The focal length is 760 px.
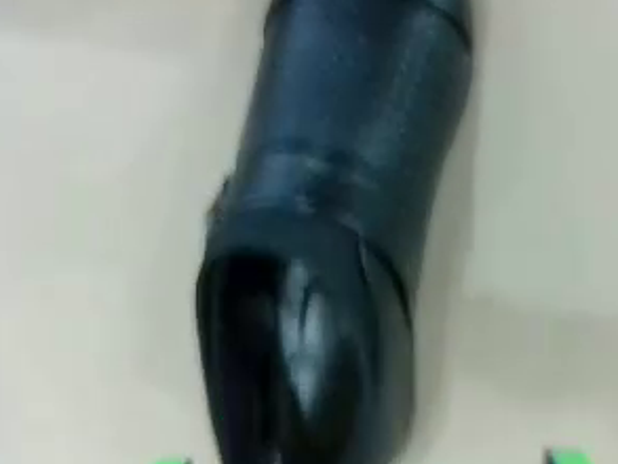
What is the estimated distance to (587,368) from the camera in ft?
0.966

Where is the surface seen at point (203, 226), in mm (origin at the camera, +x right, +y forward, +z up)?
(-50, 359, 3)

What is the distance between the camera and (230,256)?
24.0 centimetres

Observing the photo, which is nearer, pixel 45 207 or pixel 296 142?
pixel 296 142

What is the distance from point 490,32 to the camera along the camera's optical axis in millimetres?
296

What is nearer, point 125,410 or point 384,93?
point 384,93

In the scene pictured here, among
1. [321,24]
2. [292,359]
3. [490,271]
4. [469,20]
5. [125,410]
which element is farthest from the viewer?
[125,410]

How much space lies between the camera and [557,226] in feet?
0.964

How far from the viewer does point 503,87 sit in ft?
0.973

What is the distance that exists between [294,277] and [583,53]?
14.7 centimetres

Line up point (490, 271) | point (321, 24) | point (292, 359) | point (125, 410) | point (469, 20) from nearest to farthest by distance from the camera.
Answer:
point (292, 359)
point (321, 24)
point (469, 20)
point (490, 271)
point (125, 410)

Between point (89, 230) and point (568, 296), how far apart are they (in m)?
0.238

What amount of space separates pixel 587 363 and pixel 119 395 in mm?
237

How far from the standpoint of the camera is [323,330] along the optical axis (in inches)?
9.22

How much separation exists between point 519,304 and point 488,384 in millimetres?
37

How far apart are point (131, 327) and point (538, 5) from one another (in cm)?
24.7

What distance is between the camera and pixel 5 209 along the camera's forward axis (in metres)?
0.410

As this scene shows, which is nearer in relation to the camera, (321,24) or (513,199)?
(321,24)

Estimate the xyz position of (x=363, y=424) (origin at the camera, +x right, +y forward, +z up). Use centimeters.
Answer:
(1.7, 24.3, -6.3)

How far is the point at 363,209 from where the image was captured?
0.243 meters

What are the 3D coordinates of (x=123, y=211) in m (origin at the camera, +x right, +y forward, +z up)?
(-0.093, 0.376, 0.010)

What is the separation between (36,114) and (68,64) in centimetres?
3.4

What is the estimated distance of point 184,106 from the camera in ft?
1.168
